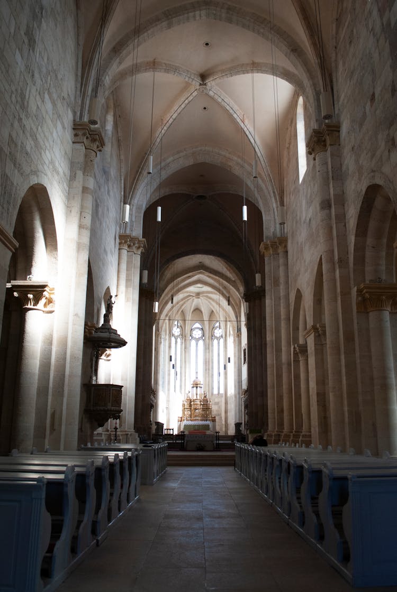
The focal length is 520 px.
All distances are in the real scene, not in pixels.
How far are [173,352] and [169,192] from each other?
23.5m

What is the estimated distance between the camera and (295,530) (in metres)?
6.46

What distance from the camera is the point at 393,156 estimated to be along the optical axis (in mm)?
9117

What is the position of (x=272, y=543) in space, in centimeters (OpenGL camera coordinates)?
(84, -281, -587)

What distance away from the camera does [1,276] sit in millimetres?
7809

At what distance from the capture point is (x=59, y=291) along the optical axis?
1159cm

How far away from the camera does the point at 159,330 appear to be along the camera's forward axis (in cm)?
4031

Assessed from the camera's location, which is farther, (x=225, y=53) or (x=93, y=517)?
(x=225, y=53)

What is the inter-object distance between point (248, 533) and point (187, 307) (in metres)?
41.4

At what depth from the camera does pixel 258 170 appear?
70.8 ft

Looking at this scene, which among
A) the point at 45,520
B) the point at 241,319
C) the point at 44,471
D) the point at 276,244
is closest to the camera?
the point at 45,520

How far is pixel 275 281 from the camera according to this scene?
67.4 feet

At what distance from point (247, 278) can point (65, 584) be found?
25773 mm

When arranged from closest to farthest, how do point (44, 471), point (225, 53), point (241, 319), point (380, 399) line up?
point (44, 471)
point (380, 399)
point (225, 53)
point (241, 319)

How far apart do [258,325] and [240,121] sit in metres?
11.3

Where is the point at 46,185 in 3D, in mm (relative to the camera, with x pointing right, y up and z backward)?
(-3123, 2273, -10648)

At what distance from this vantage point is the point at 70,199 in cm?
1235

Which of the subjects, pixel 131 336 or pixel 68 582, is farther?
pixel 131 336

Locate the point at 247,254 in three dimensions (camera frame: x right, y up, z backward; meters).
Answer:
(2.82, 2.36, -29.42)

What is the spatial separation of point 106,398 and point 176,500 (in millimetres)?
5688

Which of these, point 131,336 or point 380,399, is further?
point 131,336

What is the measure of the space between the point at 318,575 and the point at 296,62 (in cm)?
1385

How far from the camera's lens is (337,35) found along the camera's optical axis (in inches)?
518
